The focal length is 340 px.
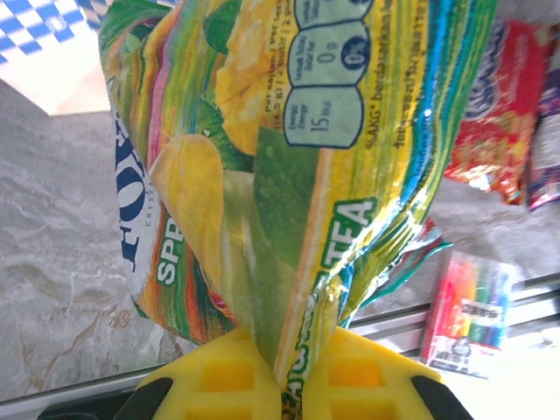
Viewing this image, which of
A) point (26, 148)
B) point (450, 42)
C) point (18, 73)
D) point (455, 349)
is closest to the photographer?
point (450, 42)

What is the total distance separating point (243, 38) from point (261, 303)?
0.05 m

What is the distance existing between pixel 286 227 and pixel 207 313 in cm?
5.5

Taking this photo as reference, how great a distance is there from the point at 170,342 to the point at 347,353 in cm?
32.8

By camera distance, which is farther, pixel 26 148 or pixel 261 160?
pixel 26 148

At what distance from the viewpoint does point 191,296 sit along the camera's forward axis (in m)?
0.10

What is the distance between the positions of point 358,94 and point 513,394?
1.709 ft

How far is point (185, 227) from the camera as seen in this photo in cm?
7.4

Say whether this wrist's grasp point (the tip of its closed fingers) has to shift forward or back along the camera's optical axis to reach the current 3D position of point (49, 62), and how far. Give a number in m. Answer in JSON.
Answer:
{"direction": "forward", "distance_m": 0.162}

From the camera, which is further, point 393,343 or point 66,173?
point 393,343

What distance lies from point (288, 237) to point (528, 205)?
1.569 feet

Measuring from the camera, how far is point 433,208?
406 millimetres

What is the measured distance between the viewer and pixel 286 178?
0.06 meters

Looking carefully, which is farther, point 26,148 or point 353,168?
point 26,148

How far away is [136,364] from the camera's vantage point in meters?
0.34

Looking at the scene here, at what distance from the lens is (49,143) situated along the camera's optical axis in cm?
33.3

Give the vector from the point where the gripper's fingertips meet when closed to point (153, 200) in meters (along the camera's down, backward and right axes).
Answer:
(-0.038, -0.016, -0.043)

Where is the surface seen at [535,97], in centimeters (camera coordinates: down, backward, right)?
(-12.5, -37.7, 27.9)

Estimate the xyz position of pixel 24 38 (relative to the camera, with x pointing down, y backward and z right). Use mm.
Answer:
(-113, -224, -171)

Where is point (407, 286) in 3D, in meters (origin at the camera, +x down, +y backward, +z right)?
(0.089, -0.399, 0.143)

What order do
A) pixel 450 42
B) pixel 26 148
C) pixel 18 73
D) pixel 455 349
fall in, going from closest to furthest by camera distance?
pixel 450 42 < pixel 18 73 < pixel 26 148 < pixel 455 349

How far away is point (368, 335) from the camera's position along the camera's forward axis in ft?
1.28

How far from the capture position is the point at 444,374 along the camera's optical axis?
0.40 m

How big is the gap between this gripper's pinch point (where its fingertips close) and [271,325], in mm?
32

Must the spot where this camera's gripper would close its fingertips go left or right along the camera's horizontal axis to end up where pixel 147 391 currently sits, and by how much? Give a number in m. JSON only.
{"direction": "left", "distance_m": 0.025}

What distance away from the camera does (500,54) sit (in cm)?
36.5
